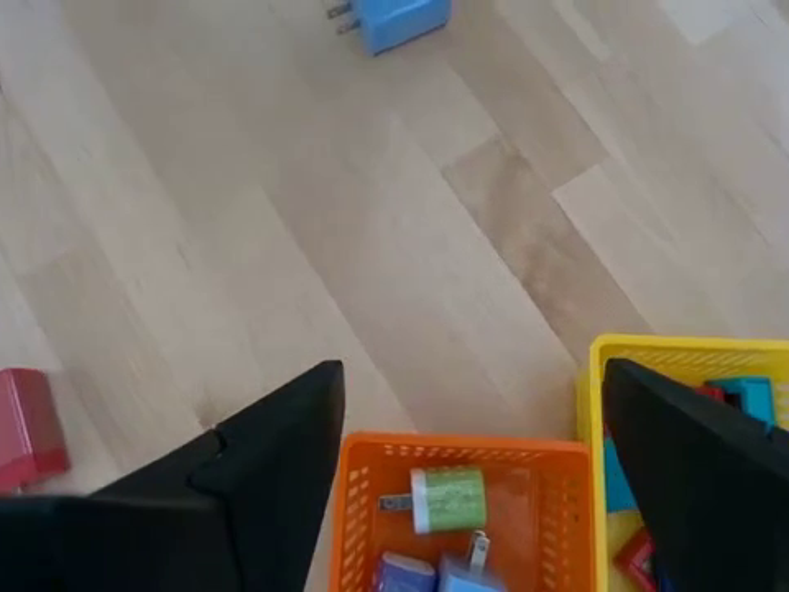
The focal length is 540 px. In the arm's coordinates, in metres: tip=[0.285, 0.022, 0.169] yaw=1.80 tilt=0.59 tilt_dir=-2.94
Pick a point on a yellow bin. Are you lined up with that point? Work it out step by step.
Yellow bin: pixel (692, 360)
Going straight down, the gripper lands at: (444, 405)
Offset right in the image ≈ 0.119 m
Offset up in the image ≈ 0.021 m
Image right, in the arm's axes = (cos(yaw), sin(yaw)) = (cos(1.80), sin(1.80)) = (-0.227, 0.974)
Image up, in the arm's axes = (-sin(yaw), cos(yaw)) = (-0.974, -0.227)
Move = offset right × image right + offset up × image up = 0.119 × (-0.227, 0.974) + 0.021 × (-0.974, -0.227) = (-0.047, 0.111) m
Goal = tip + move = (0.285, 0.022) + (-0.047, 0.111) = (0.238, 0.133) m
Distance to move = √((-0.047)² + 0.111²) = 0.121 m
Lined up (within 0.02 m)? 0.121 ≥ 0.02, so no
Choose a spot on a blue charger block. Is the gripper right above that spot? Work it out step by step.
Blue charger block: pixel (401, 25)
Going straight down, the gripper lands at: (444, 405)
Offset right in the image ≈ -0.026 m
Offset up in the image ≈ 0.223 m
Image right, in the arm's axes = (cos(yaw), sin(yaw)) = (cos(1.80), sin(1.80)) = (-0.227, 0.974)
Image up, in the arm's axes = (-sin(yaw), cos(yaw)) = (-0.974, -0.227)
Move = offset right × image right + offset up × image up = -0.026 × (-0.227, 0.974) + 0.223 × (-0.974, -0.227) = (-0.211, -0.076) m
Goal = tip + move = (0.285, 0.022) + (-0.211, -0.076) = (0.074, -0.054) m
Distance to move = √((-0.211)² + (-0.076)²) = 0.224 m
Lined up (within 0.02 m)? 0.224 ≥ 0.02, so no
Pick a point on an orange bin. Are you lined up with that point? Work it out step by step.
Orange bin: pixel (551, 510)
Going straight down, the gripper lands at: (444, 405)
Offset right in the image ≈ 0.052 m
Offset up in the image ≈ -0.051 m
Image right, in the arm's axes = (cos(yaw), sin(yaw)) = (cos(1.80), sin(1.80)) = (-0.227, 0.974)
Image up, in the arm's axes = (-sin(yaw), cos(yaw)) = (-0.974, -0.227)
Move = offset right × image right + offset up × image up = 0.052 × (-0.227, 0.974) + (-0.051) × (-0.974, -0.227) = (0.038, 0.062) m
Goal = tip + move = (0.285, 0.022) + (0.038, 0.062) = (0.323, 0.084) m
Distance to move = √(0.038² + 0.062²) = 0.073 m
Lined up (within 0.02 m)? 0.073 ≥ 0.02, so no
